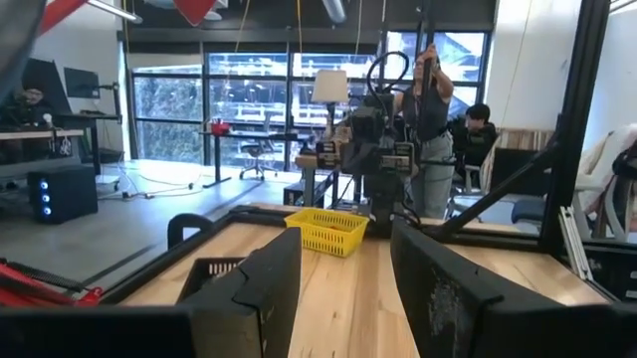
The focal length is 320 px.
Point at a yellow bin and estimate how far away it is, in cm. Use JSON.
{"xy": [332, 240], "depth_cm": 63.0}
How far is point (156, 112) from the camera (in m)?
4.860
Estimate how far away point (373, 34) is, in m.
4.226
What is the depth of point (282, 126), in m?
4.630
